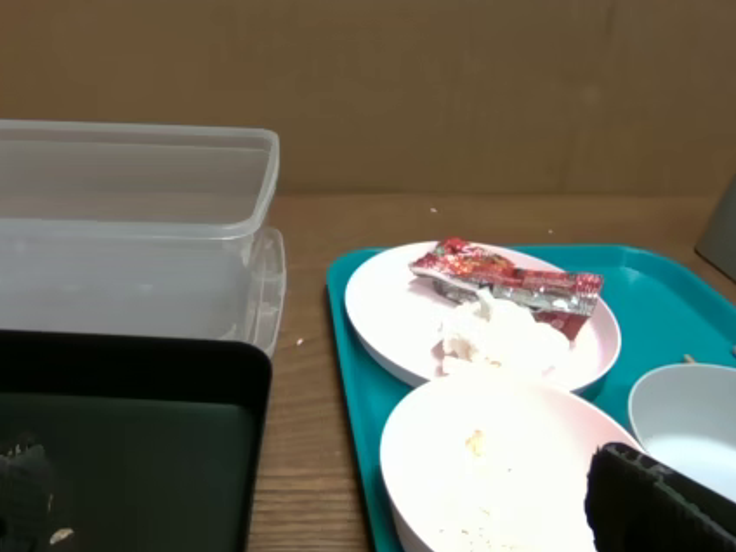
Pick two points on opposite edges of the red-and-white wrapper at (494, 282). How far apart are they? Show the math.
Real size ≈ 13.1 cm
Edge pixels: (415, 261), (593, 309)
Apparent size = √((593 - 415)² + (309 - 261)²) = 184 px
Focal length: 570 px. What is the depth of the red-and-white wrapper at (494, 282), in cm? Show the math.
Depth = focal length · real size / apparent size = 570 · 13.1 / 184 = 40.6 cm
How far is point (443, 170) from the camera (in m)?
0.614
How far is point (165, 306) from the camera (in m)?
0.327
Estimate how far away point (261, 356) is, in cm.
31.2
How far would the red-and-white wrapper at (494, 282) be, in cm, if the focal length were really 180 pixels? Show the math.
Depth = focal length · real size / apparent size = 180 · 13.1 / 184 = 12.8 cm
